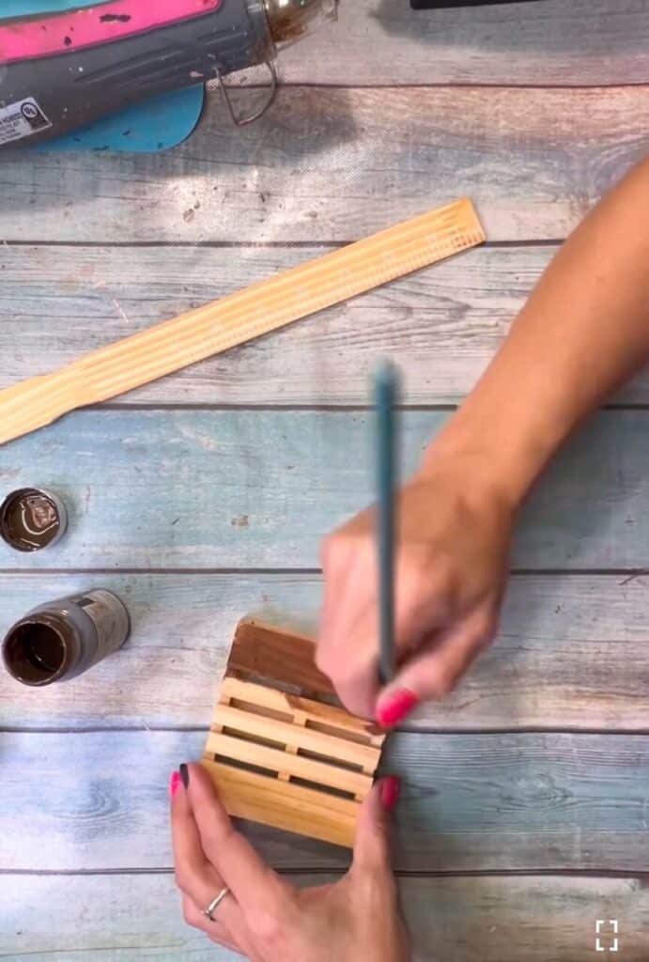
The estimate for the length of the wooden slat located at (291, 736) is 8.7 cm.
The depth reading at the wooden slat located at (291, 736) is 67.8 cm.
